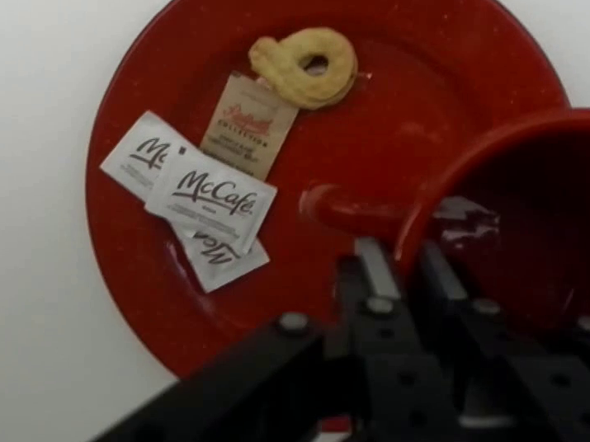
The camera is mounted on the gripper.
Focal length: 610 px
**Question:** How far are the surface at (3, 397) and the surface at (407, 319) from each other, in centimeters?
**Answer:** 34.6 centimeters

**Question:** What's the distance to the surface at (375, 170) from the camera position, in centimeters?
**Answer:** 32.7 centimeters

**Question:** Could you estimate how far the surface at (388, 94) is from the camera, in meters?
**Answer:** 0.317 meters

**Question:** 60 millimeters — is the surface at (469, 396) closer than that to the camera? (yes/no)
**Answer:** no

